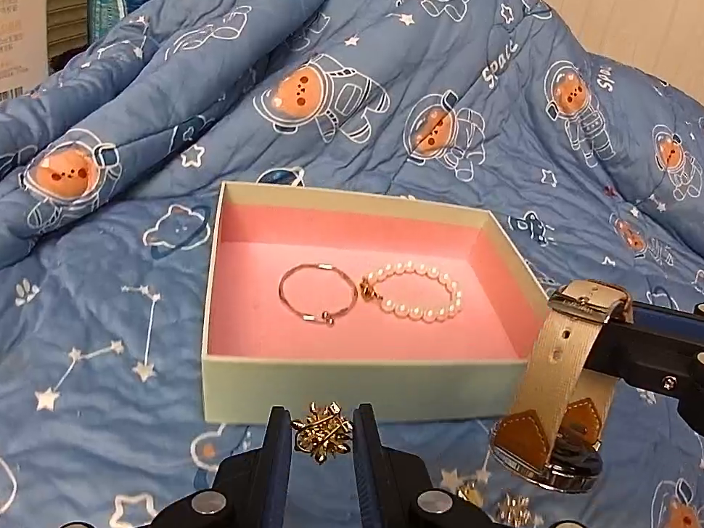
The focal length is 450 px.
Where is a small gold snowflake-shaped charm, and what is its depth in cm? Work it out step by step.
Location: (322, 439)
Opposite edges: (309, 406), (332, 457)
Apparent span = √((332 − 309)² + (457 − 406)²) = 56 px
Real span ≈ 1.6 cm
Distance from the camera = focal length × real span ÷ apparent span = 450 × 1.6 ÷ 56 = 12.9 cm
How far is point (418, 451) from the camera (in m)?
0.21
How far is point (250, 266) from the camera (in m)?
0.29
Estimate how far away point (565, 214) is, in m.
0.44
